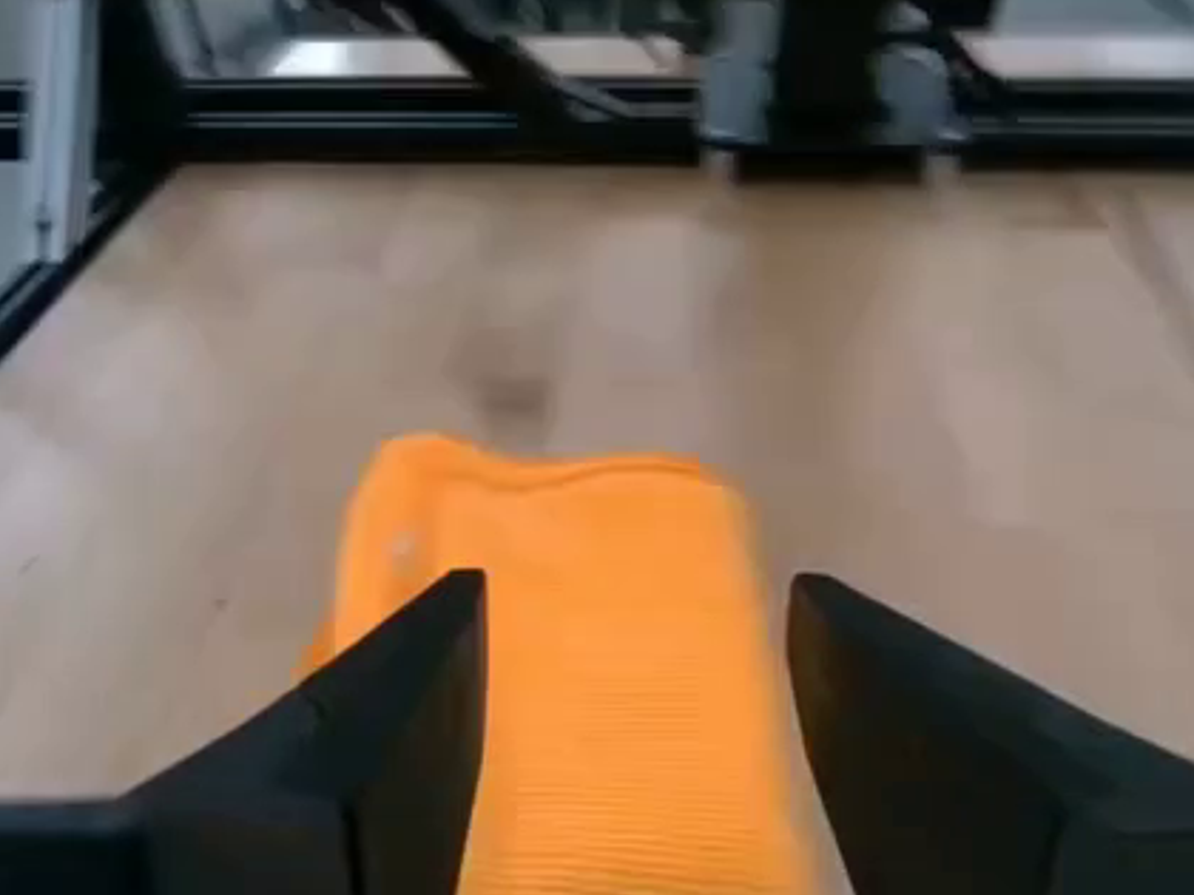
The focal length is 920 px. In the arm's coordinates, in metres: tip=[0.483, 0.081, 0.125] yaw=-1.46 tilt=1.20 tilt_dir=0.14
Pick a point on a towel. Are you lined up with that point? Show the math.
Towel: pixel (578, 671)
Going straight down, the gripper lands: below the picture
Error right in the picture ≈ -0.014 m
Error up in the picture ≈ 0.071 m
Picture right, in the arm's axes = (cos(yaw), sin(yaw)) = (cos(-1.46), sin(-1.46)) = (0.111, -0.994)
Picture up, in the arm's axes = (-sin(yaw), cos(yaw)) = (0.994, 0.111)
Move = error right × picture right + error up × picture up = -0.014 × (0.111, -0.994) + 0.071 × (0.994, 0.111) = (0.069, 0.022) m
Target = tip + move = (0.483, 0.081) + (0.069, 0.022) = (0.552, 0.103) m
Distance to move = √(0.069² + 0.022²) = 0.072 m
Lined up (within 0.02 m)? 0.072 ≥ 0.02, so no
